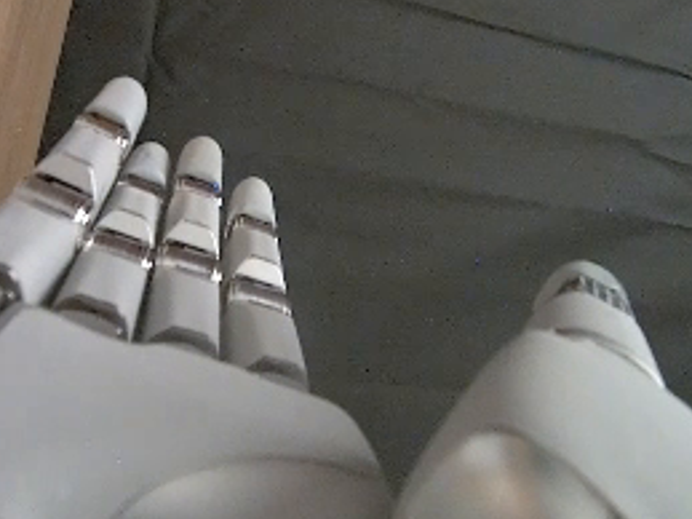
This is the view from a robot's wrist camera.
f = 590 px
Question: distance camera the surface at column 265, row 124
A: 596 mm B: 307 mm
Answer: A

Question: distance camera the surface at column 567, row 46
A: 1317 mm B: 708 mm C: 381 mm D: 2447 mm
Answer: B

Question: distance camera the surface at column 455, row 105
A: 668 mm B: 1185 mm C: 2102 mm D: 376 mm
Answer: A

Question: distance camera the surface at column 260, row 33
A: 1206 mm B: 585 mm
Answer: B

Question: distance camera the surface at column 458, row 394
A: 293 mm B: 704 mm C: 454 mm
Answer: B

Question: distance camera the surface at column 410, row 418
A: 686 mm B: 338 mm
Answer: A

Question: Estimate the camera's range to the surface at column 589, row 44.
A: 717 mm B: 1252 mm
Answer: A

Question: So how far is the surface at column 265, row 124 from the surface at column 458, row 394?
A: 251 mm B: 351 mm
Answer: B

